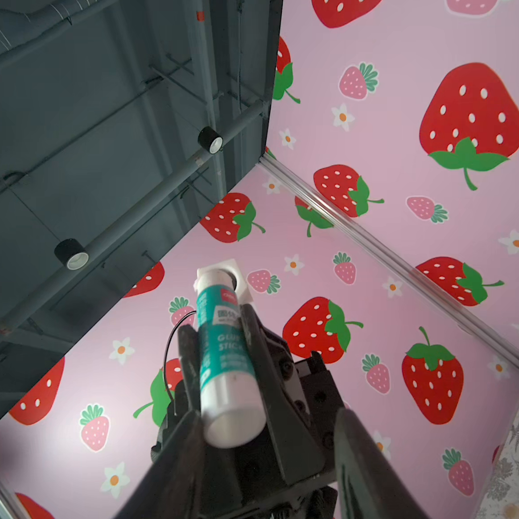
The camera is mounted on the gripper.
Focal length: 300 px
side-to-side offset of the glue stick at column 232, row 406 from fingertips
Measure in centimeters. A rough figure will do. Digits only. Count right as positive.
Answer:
-1
